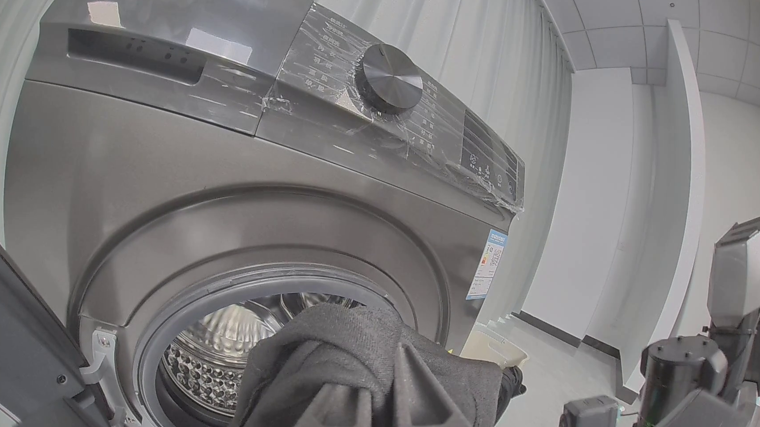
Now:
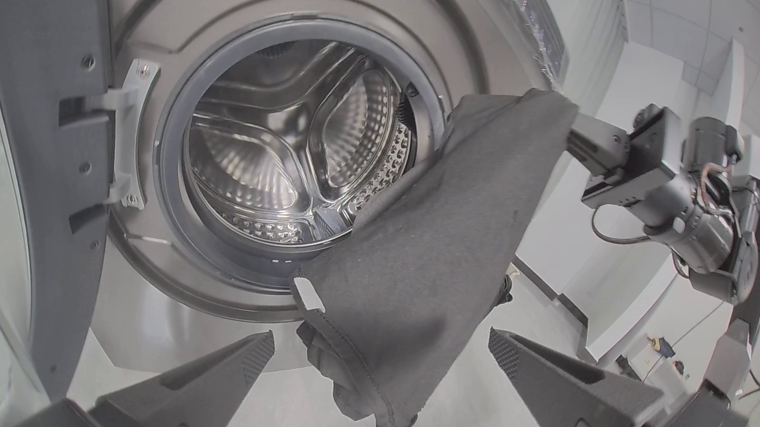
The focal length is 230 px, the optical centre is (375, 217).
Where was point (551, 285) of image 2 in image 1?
[572, 332]
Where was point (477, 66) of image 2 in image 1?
[421, 247]
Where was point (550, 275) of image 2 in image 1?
[568, 323]
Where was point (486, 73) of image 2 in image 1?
[432, 248]
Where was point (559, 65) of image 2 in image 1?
[514, 184]
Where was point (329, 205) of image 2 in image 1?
hidden
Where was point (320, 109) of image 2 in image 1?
hidden
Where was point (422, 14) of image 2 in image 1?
[344, 232]
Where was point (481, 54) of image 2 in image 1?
[421, 235]
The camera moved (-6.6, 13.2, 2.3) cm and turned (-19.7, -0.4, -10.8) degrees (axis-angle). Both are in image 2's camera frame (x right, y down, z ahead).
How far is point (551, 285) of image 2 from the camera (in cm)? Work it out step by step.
In image 1: (572, 332)
Lens distortion: too large to triangulate
Depth ≈ 200.3 cm
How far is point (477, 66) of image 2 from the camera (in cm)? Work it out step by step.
In image 1: (421, 247)
Lens distortion: too large to triangulate
Depth ≈ 22.5 cm
